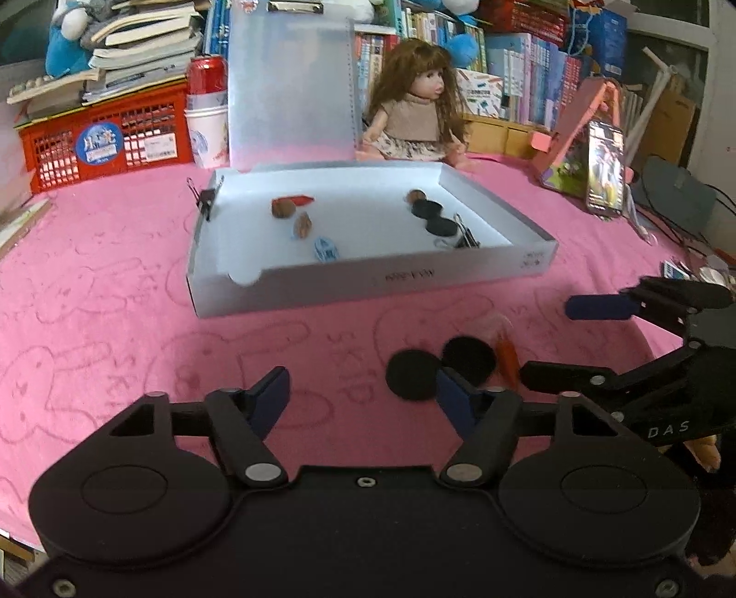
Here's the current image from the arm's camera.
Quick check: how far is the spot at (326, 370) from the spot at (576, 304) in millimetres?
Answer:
192 mm
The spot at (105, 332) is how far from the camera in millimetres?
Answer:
188 mm
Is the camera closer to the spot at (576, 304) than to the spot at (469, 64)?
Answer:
yes
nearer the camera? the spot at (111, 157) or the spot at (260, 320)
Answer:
the spot at (260, 320)
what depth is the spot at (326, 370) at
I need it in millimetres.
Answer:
191 mm
